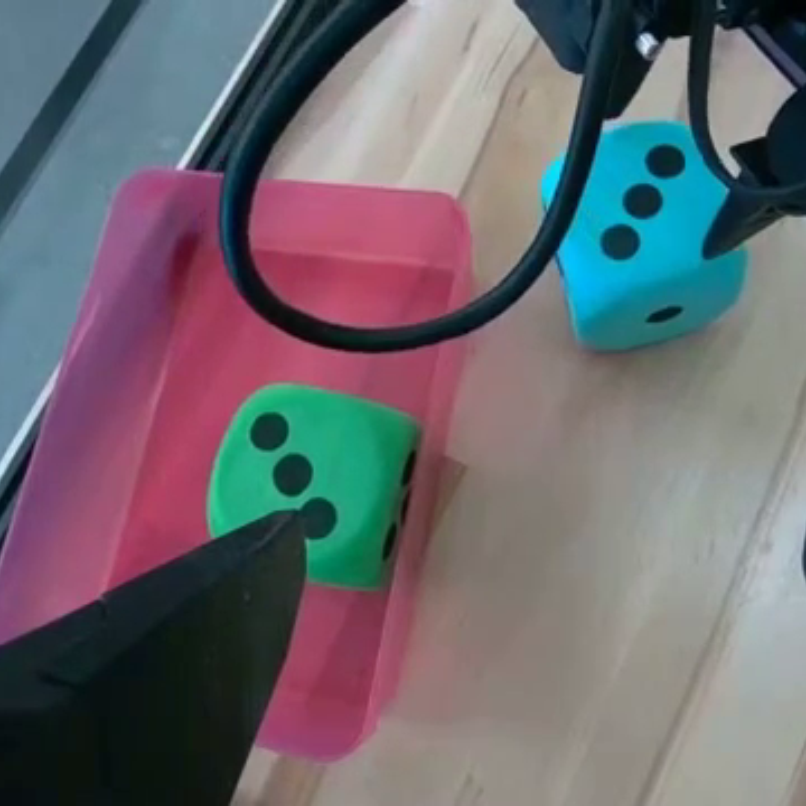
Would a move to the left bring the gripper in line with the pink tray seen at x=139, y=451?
yes
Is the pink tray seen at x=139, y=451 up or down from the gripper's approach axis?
down
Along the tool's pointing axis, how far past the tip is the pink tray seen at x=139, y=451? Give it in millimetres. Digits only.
273
